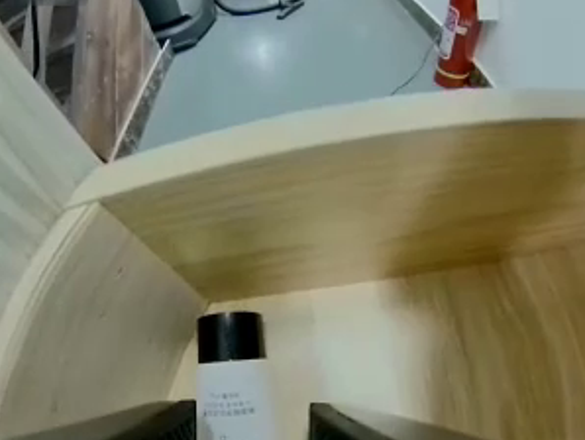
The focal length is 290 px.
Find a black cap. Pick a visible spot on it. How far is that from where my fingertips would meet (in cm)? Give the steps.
Where the fingertips would meet: at (235, 398), depth ≈ 10.7 cm
Black cap: at (226, 336), depth ≈ 10.8 cm
Ahead = object depth − fingertip depth = 10.8 − 10.7 = 0.1 cm
Right of the fingertips ≈ -0.3 cm
Down from the fingertips ≈ -2.4 cm
Distance = √(ahead² + right² + down²) = √(0.1² + (-0.3)² + (-2.4)²) = 2.4 cm
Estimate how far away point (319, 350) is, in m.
0.148
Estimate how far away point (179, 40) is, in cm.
132.6
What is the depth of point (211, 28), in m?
1.456
